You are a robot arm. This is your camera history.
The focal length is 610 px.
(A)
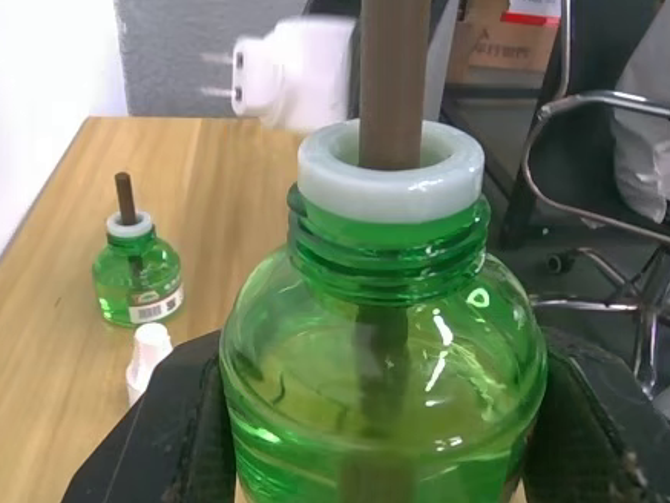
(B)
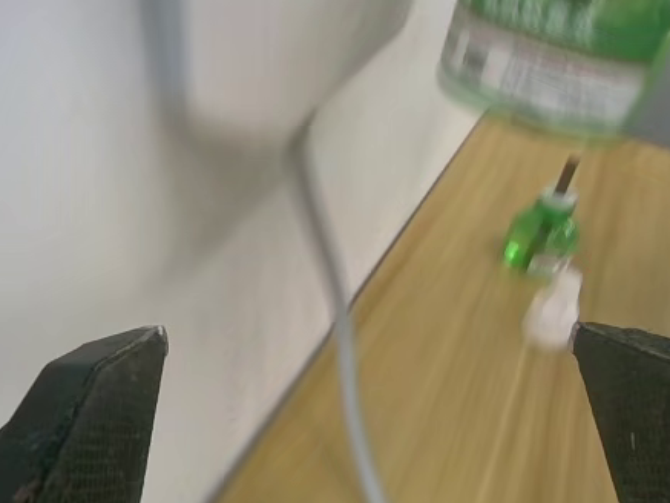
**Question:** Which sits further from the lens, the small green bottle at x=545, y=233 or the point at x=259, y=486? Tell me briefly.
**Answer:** Farther: the small green bottle at x=545, y=233

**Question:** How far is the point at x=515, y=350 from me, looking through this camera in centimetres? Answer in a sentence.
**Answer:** I'd estimate 33.8 cm.

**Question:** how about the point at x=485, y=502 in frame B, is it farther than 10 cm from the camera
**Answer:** yes

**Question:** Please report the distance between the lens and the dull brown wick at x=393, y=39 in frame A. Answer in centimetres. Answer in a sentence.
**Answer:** I'd estimate 6.1 cm.

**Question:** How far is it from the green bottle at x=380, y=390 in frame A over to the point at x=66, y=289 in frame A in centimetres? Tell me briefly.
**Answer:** approx 28.7 cm

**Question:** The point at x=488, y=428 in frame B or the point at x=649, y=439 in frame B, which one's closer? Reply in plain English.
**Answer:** The point at x=649, y=439 in frame B, by the look of it.

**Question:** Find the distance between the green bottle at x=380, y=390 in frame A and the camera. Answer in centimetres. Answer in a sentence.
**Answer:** I'd say 6.7 cm.

